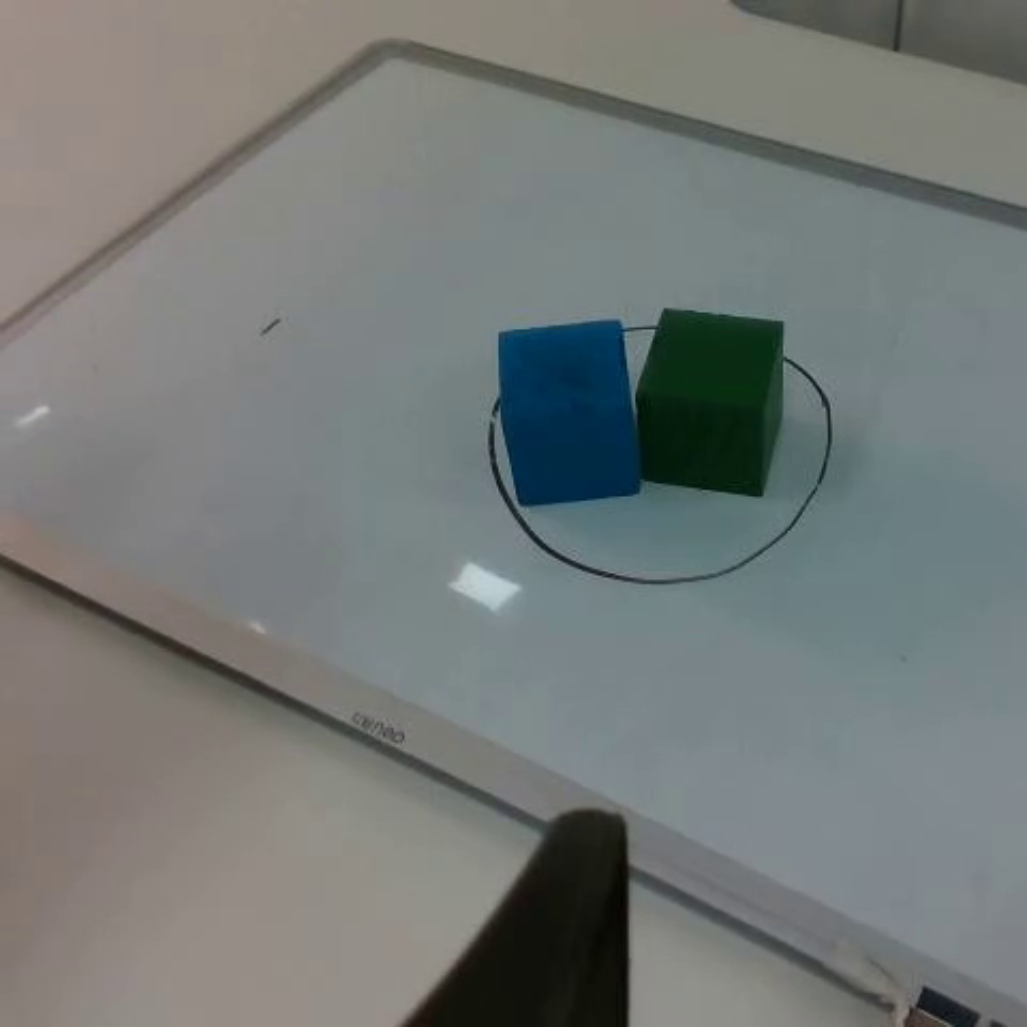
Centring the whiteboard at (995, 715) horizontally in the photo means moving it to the left.
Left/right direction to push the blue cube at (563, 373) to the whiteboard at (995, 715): right.
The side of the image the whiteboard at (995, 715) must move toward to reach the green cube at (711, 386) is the left.
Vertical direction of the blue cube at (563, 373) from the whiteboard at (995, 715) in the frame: up
